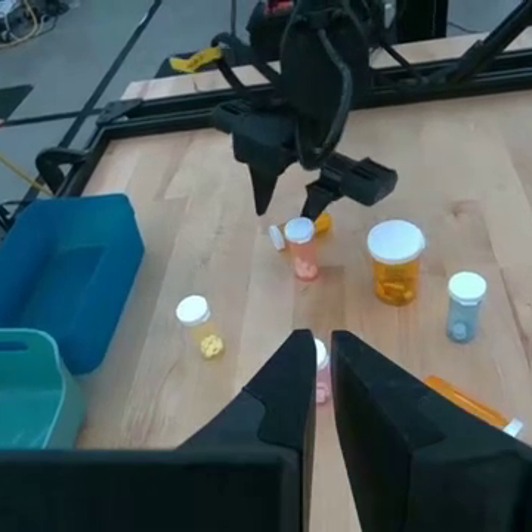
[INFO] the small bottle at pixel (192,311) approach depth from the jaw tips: 25.3cm
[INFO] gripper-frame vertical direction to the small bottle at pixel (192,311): Down
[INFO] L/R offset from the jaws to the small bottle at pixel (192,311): Left by 8.1cm
